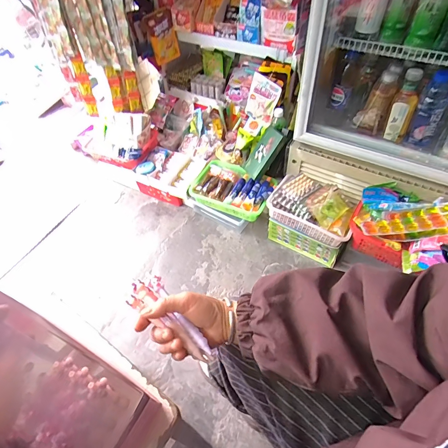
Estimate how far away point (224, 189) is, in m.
1.110
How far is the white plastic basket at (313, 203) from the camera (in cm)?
103.1
